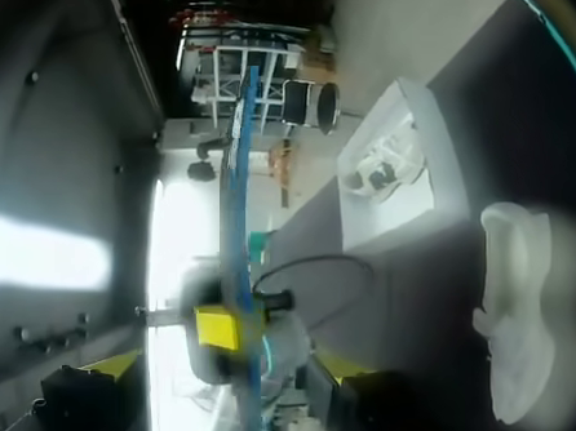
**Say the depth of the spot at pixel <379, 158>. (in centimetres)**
Estimated at 59.5 centimetres.

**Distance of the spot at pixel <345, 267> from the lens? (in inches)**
Its depth is about 37.2 inches.

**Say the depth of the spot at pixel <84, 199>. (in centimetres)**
311.1 centimetres, roughly.

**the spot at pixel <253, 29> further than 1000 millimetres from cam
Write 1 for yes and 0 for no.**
1

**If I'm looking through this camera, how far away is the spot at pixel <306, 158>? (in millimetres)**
Looks like 4105 millimetres.

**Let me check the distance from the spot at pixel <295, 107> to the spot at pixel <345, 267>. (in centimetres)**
Approximately 135.9 centimetres.

